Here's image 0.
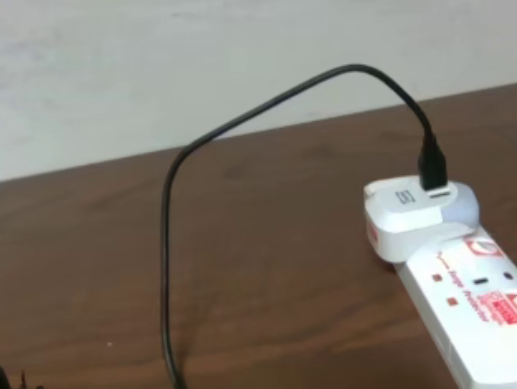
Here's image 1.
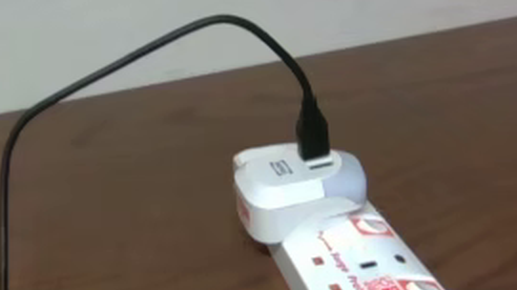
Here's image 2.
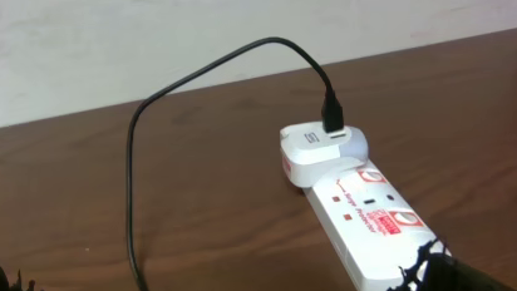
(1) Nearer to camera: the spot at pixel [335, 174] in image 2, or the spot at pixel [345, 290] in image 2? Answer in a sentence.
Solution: That's the spot at pixel [345, 290] in image 2.
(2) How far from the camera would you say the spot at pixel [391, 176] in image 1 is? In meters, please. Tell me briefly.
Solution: 0.450m from the camera.
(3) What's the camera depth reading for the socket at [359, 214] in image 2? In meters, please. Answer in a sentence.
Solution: It's 0.316m away.
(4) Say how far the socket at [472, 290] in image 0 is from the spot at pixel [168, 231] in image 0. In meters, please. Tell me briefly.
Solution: Looks like 0.239m.
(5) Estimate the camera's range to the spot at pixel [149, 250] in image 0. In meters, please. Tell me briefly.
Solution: Estimated at 0.440m.
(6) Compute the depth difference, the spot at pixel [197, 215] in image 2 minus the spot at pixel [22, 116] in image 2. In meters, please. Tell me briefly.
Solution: Looks like -0.205m.
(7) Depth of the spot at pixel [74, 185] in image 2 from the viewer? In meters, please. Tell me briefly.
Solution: 0.419m from the camera.
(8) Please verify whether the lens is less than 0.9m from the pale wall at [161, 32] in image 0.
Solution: yes
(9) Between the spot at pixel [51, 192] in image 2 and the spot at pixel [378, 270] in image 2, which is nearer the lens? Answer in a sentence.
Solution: It looks like the spot at pixel [378, 270] in image 2 is nearer.
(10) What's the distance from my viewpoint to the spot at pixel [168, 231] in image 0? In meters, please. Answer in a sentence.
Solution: That's 0.437m.
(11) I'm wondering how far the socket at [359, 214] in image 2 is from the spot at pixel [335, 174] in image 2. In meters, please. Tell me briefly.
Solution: approx 0.045m
